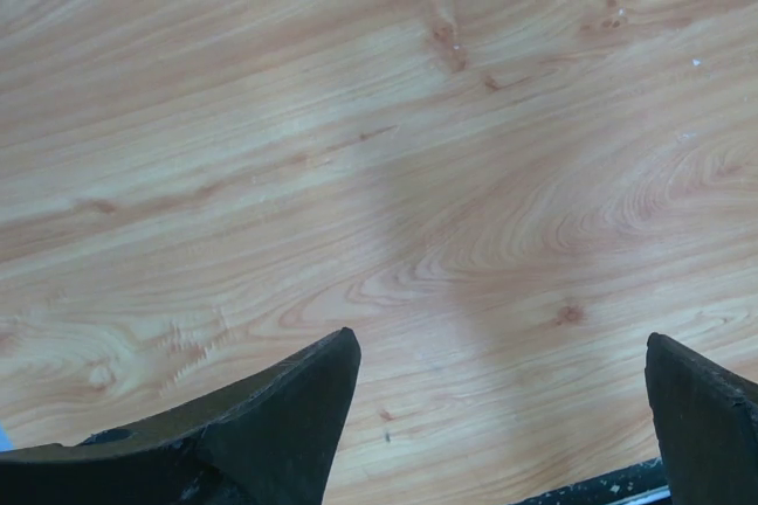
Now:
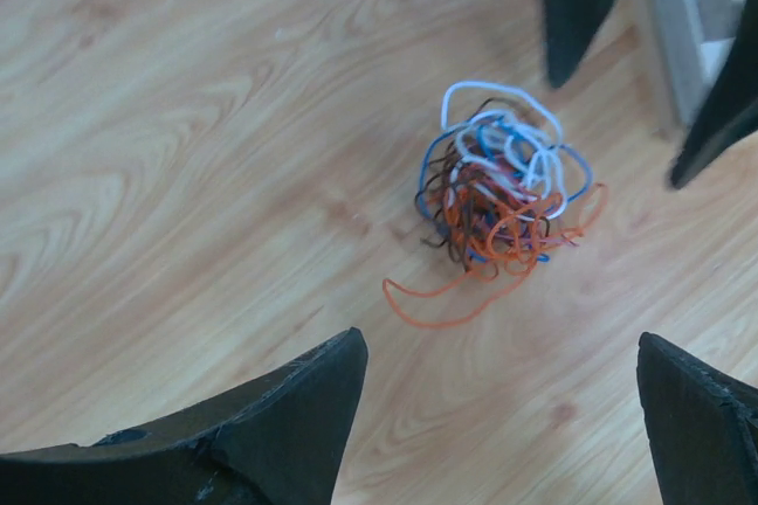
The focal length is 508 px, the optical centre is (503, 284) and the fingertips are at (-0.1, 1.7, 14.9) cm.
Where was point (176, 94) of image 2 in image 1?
out of view
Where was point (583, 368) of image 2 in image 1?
[607, 284]
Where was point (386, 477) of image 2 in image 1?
[397, 303]
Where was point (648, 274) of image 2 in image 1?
[709, 225]
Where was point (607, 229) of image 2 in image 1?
[692, 165]
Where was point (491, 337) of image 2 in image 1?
[539, 220]
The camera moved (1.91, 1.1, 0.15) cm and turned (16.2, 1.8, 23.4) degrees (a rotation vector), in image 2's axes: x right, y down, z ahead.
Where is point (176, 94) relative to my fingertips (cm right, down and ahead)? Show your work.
In image 1: out of view, so can't triangulate
Estimated depth ~ 28.4 cm
Right of the camera ~ -18.6 cm
Down from the camera ~ -10.8 cm
Offset = (right, down, depth) - fingertips = (-18.6, -10.8, 28.4) - (-0.1, 1.7, 14.9) = (-18.5, -12.5, 13.5) cm
Between the fingers? no
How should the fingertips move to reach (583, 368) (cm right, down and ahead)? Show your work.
In image 1: (607, 284)
Lens distortion: small
Corrected for the turn = (607, 284) rotated by (-16.2, -1.8, -23.4) degrees = (614, 387)
Parallax in x = 614 - 583 = 31 px
Pixels from centre = 614 - 503 = 111 px
Depth = (focal length * move right - pixels from centre * move ahead) / parallax = (508 * 1.91 - 111 * 0.15) / 31 = (970.28 - 16.65) / 31 = 953.63 / 31 = 30.8 cm
Right of the camera = (x - centre x) * depth / focal length = (583 - 503) * 30.8 / 508 = 4.9 cm
Down from the camera = (y - centre y) * depth / focal length = (368 - 284) * 30.8 / 508 = 5.1 cm
Offset = (right, down, depth) - fingertips = (4.9, 5.1, 30.8) - (-0.1, 1.7, 14.9) = (5.0, 3.4, 15.9) cm
Between the fingers? no
